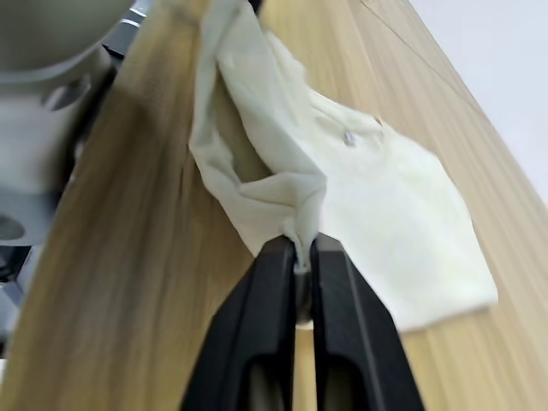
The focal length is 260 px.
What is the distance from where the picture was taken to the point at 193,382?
0.183 feet

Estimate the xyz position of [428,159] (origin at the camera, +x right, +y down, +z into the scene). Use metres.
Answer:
(0.181, -0.073, 0.316)

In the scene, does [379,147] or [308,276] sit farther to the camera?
[379,147]

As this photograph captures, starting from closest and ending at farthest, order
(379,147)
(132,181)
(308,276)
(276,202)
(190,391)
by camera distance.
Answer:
(190,391)
(308,276)
(276,202)
(132,181)
(379,147)

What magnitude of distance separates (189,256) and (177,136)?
0.090m

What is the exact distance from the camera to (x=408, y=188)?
277mm

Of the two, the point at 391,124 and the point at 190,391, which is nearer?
the point at 190,391

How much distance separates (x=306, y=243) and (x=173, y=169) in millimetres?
122

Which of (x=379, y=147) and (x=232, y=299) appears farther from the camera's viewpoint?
(x=379, y=147)

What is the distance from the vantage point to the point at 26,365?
3.97 inches

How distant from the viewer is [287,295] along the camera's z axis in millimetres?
66

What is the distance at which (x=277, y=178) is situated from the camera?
10.9cm

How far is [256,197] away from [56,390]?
112mm

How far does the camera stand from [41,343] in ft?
0.348

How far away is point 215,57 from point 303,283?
0.470ft

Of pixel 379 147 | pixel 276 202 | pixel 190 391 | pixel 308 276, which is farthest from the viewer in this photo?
pixel 379 147

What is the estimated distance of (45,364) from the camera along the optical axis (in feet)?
0.341

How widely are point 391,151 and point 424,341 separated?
187mm

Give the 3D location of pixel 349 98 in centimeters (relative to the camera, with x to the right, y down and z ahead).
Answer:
(8.9, -15.5, 33.1)

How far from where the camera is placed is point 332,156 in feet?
0.798

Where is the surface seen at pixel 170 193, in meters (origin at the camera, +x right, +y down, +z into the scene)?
(-0.067, -0.017, 0.160)

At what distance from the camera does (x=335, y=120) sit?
0.826 ft

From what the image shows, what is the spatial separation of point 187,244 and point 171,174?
0.049 metres
